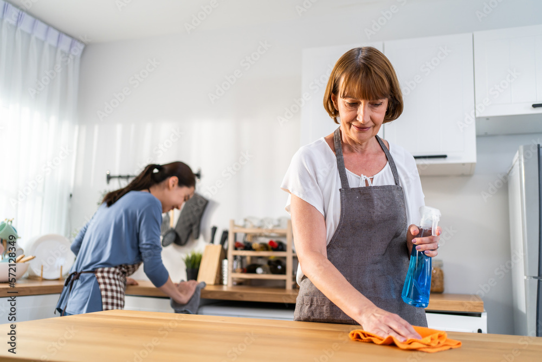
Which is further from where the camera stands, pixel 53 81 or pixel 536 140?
pixel 53 81

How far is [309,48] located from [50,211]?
217cm

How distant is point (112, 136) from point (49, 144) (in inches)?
17.5

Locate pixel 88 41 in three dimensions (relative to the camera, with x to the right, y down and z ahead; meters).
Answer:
(-1.47, -1.12, 3.54)

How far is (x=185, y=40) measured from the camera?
10.9ft

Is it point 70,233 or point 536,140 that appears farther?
point 70,233

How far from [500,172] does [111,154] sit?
2.70 metres

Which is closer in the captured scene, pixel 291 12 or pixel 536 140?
pixel 536 140

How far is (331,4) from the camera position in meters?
2.86

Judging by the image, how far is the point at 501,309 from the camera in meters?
2.46

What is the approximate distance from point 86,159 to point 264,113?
4.88ft

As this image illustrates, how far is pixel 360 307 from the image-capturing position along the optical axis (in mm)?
872

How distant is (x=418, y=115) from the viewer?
2422mm

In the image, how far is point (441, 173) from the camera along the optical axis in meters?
2.60

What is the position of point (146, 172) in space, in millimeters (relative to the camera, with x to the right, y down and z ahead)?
(-621, -40, 2199)

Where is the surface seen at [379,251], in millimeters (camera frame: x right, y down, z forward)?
(288, 188, 1180)

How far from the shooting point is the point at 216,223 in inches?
120

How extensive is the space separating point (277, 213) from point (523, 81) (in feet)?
5.21

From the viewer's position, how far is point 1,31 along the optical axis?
2.92 meters

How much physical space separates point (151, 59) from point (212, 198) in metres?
1.22

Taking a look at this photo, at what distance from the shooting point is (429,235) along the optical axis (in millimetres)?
1000
